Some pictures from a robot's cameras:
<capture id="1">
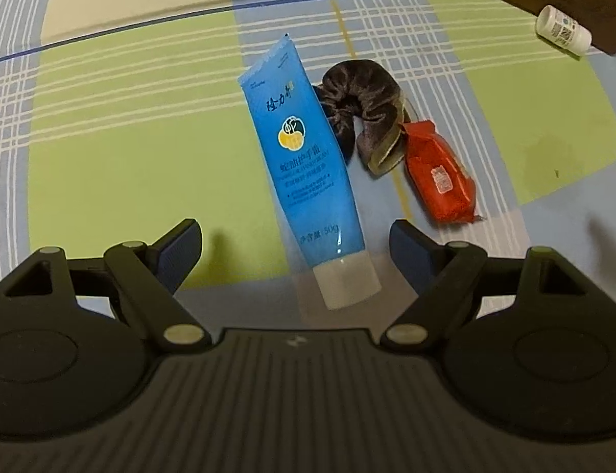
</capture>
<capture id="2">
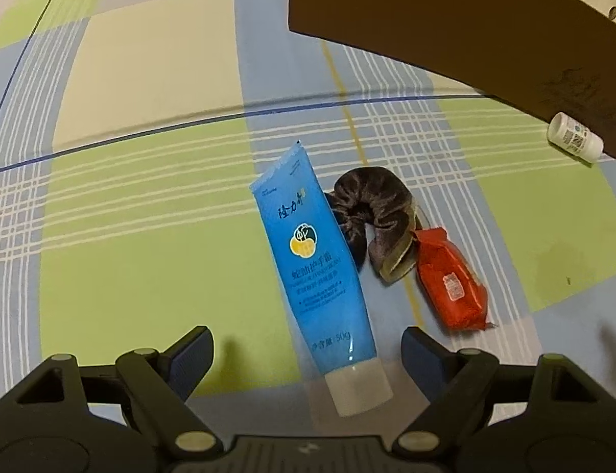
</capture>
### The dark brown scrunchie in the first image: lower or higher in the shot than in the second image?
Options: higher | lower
higher

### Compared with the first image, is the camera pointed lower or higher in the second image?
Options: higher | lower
higher

